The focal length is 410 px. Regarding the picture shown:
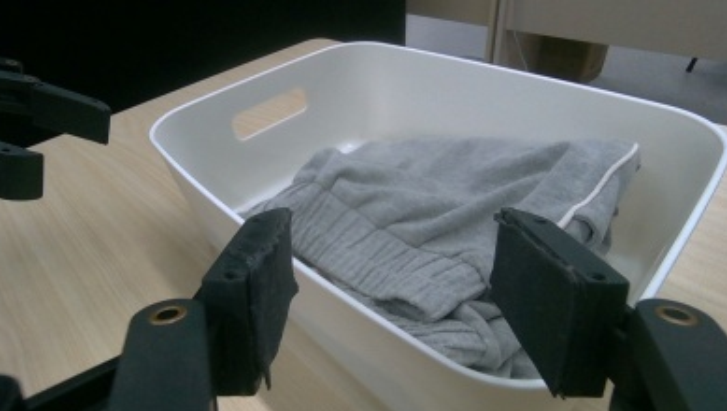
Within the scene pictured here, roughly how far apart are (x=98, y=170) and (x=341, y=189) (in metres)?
0.29

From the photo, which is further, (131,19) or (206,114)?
(131,19)

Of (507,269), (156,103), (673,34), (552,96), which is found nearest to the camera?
(507,269)

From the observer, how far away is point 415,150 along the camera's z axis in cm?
33.1

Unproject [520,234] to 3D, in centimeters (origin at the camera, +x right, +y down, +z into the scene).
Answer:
(3.3, 0.6, 8.7)

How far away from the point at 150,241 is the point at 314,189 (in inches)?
5.86

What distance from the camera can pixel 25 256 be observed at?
12.13 inches

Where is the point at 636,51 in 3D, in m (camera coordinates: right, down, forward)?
(1.475, -0.833, 2.212)

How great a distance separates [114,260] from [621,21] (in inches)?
64.73

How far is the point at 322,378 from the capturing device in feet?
0.70

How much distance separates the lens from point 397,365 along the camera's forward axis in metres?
0.14

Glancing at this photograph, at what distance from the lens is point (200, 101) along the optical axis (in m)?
0.28

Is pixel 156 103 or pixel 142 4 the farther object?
pixel 142 4

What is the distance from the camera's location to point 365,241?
0.786ft

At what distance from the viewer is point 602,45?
1.91 m

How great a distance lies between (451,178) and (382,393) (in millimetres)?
158

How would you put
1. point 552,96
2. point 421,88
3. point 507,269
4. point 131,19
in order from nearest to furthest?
1. point 507,269
2. point 552,96
3. point 421,88
4. point 131,19

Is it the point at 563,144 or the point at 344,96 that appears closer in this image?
the point at 563,144

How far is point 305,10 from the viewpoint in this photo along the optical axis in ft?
3.59

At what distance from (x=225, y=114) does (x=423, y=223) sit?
0.544 feet

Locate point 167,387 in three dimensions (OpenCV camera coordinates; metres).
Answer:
(-0.025, 0.023, 0.050)

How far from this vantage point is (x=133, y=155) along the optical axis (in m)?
0.41

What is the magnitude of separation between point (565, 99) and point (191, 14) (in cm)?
88.4
